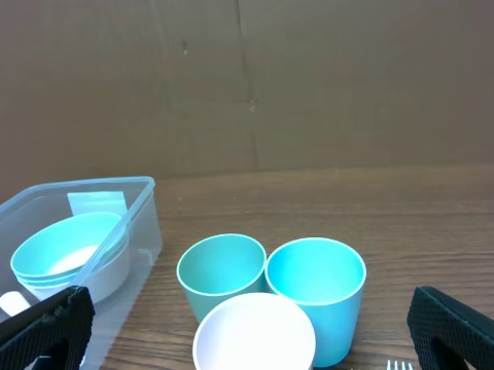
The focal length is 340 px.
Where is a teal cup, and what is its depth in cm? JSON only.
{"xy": [316, 271], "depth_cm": 29.6}
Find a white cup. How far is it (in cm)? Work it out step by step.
Location: (254, 333)
Opposite edges: (197, 331), (313, 331)
Apparent size = 313 - 197 = 116 px
Physical size ≈ 7.4 cm
Distance from the camera = focal length × physical size / apparent size = 340 × 7.4 / 116 = 21.7 cm
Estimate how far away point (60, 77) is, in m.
0.613
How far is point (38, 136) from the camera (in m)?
0.679
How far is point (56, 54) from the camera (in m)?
0.595
